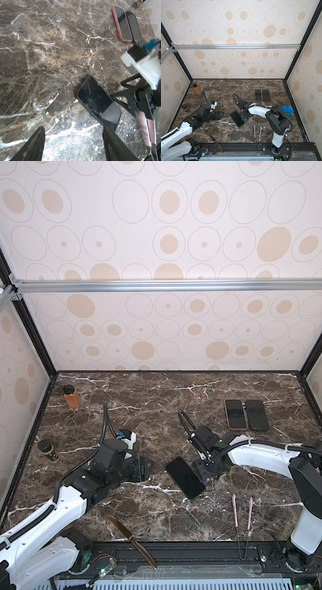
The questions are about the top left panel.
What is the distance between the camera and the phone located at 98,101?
9.5 inches
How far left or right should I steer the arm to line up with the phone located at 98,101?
right: 2.7 inches
